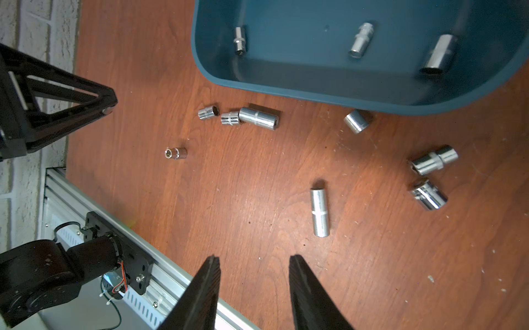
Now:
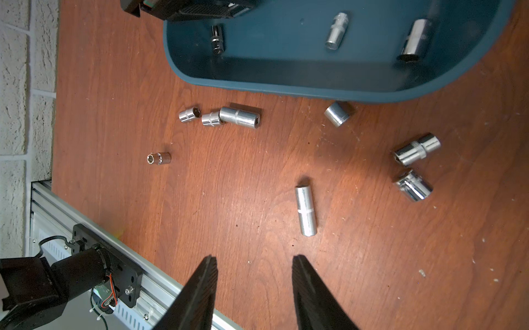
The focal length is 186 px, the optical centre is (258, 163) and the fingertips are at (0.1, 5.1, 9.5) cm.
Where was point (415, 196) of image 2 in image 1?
[430, 205]
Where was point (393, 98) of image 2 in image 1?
[414, 111]
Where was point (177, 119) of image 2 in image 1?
[195, 116]
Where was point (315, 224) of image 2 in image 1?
[328, 226]
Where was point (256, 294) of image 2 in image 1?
[265, 290]
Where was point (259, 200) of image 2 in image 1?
[273, 199]
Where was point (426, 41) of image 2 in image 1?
[451, 56]
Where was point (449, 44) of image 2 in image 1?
[473, 60]
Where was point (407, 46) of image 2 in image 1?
[431, 59]
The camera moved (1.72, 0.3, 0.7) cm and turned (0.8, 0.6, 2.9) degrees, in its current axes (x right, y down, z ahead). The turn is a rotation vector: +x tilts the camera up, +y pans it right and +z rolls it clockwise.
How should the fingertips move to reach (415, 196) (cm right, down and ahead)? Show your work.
Match in image 1: (430, 205)
Lens distortion: small
Corrected for the turn = (430, 205) rotated by (-0.8, -0.6, -2.9) degrees = (429, 199)
Shift in x = 429 - 415 = 14 px
Pixels from centre = 429 - 258 = 171 px
Depth = (focal length · move right - pixels from centre · move ahead) / shift = (186 · 1.72 - 171 · 0.7) / 14 = (319.92 - 119.7) / 14 = 200.22 / 14 = 14.3 cm
Right of the camera ≈ 12.2 cm
Down from the camera ≈ 2.4 cm
Offset = (right, down, depth) - fingertips = (12.2, 2.4, 14.3) - (0.1, 5.1, 9.5) = (12.1, -2.7, 4.8) cm
Between the fingers? no
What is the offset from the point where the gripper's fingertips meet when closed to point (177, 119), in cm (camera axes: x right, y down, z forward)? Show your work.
Match in image 1: (195, 116)
Lens distortion: small
Corrected for the turn = (195, 116) rotated by (-0.8, -0.6, -2.9) degrees = (191, 122)
Shift in x = 191 - 177 = 14 px
Pixels from centre = 191 - 258 = -67 px
Depth = (focal length · move right - pixels from centre · move ahead) / shift = (186 · 1.72 - (-67) · 0.7) / 14 = (319.92 - (-46.9)) / 14 = 366.82 / 14 = 26.2 cm
Right of the camera ≈ -11.4 cm
Down from the camera ≈ -5.8 cm
Offset = (right, down, depth) - fingertips = (-11.4, -5.8, 26.2) - (0.1, 5.1, 9.5) = (-11.5, -10.9, 16.7) cm
Between the fingers? no
